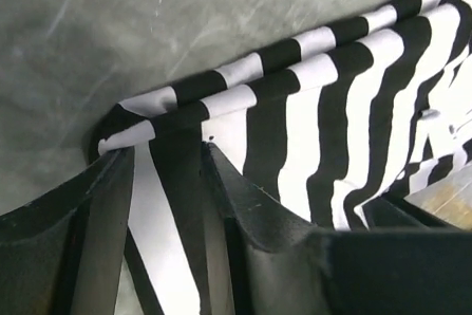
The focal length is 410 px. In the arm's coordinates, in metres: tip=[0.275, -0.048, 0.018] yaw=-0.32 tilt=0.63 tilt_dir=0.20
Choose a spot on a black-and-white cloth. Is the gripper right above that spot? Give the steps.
Black-and-white cloth: at (374, 103)
Where the gripper would land: (159, 143)
Gap right in the picture ≈ 0.122 m
Gap up in the picture ≈ -0.020 m (measured in the arm's xy plane; from this camera angle, the point appears above the landing spot)
Picture right, in the arm's axes = (cos(yaw), sin(yaw)) = (cos(-0.32), sin(-0.32)) = (0.949, -0.315)
Picture up, in the arm's axes = (-sin(yaw), cos(yaw)) = (0.315, 0.949)
Move = gap right * picture right + gap up * picture up = 0.122 * (0.949, -0.315) + (-0.020) * (0.315, 0.949) = (0.109, -0.057) m
New position = tip + move = (0.275, -0.048) + (0.109, -0.057) = (0.384, -0.105) m
Length of the move = sqrt(0.109^2 + (-0.057)^2) = 0.123 m
Lined up (within 0.02 m)? 0.123 >= 0.02, so no
